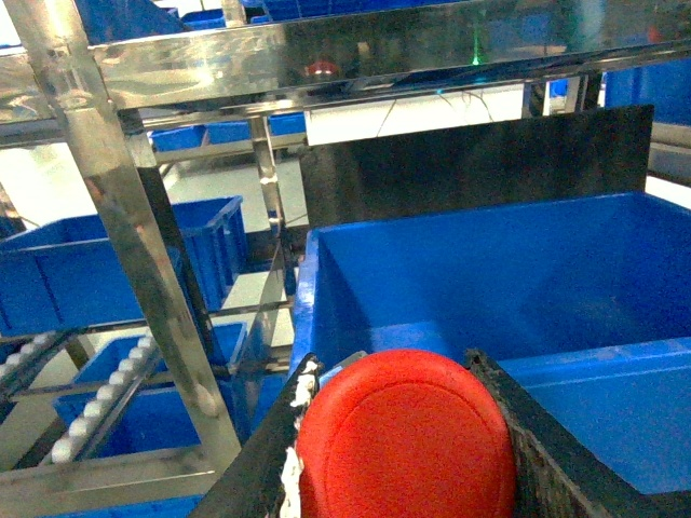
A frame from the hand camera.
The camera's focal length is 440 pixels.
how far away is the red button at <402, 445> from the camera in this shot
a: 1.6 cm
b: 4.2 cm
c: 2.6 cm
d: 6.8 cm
d

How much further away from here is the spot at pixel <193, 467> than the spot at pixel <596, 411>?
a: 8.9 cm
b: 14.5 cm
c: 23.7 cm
b

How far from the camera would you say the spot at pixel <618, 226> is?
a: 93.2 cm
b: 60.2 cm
b

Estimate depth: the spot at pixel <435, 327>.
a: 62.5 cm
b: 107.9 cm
a

